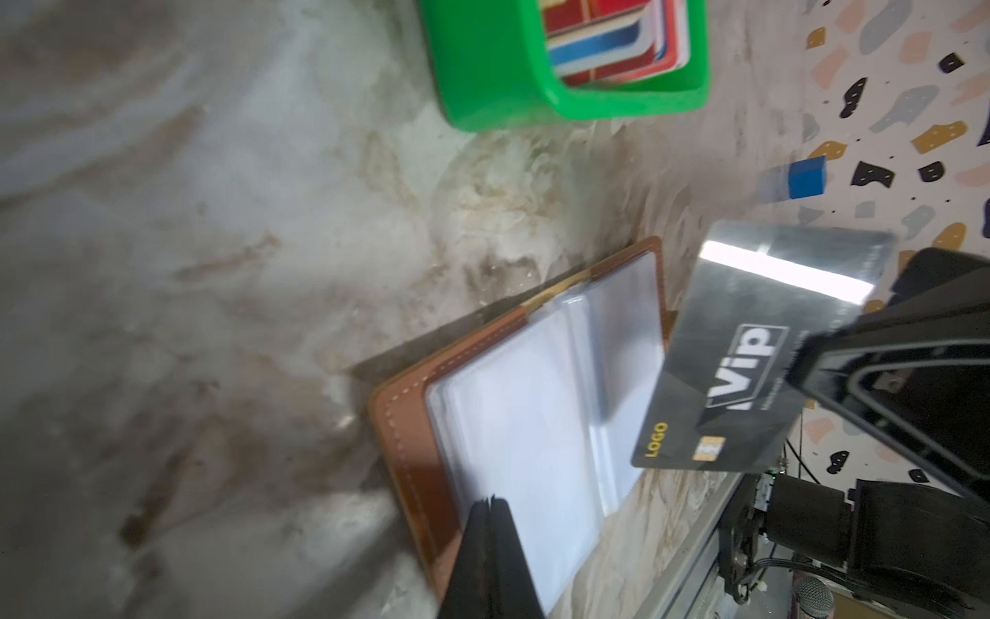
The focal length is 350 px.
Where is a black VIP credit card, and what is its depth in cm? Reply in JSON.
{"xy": [781, 282], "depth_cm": 10.0}
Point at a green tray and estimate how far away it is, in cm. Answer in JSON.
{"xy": [503, 88], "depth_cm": 7.5}
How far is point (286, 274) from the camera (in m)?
0.07
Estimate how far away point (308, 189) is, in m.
0.08
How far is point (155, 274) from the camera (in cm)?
6.1
